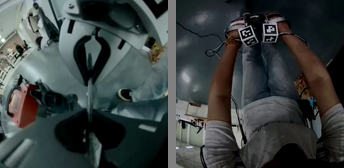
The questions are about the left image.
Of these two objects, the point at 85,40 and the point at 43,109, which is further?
the point at 43,109

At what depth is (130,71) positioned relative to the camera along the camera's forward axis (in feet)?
2.034

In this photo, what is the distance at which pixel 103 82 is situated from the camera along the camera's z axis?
597mm

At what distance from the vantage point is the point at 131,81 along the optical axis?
558mm

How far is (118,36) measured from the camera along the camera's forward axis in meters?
0.056

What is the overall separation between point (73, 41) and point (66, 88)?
0.661 meters

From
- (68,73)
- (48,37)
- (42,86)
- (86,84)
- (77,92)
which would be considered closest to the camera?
(86,84)

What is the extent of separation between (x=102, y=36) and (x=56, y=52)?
4.902ft

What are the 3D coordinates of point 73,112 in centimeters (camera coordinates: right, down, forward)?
(-1.3, 3.6, 6.8)

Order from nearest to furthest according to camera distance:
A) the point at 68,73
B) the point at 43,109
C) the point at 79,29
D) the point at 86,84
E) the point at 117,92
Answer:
the point at 79,29 → the point at 86,84 → the point at 43,109 → the point at 117,92 → the point at 68,73

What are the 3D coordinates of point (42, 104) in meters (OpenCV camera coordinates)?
(-0.157, 0.081, 0.184)

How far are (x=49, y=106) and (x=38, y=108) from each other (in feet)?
0.166

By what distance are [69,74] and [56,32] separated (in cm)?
175.4

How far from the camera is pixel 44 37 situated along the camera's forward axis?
1.315 metres

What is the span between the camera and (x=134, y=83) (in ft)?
1.791

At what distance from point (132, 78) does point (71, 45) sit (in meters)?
0.807

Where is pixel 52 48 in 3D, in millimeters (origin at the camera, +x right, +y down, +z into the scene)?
(-929, -1002, 1349)

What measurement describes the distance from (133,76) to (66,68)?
97.7 cm

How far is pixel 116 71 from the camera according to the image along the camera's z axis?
25.46 inches

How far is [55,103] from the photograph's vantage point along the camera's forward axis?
0.175 meters

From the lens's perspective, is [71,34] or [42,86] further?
[42,86]

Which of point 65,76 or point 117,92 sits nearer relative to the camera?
point 117,92

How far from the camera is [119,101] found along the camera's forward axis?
1.548 feet
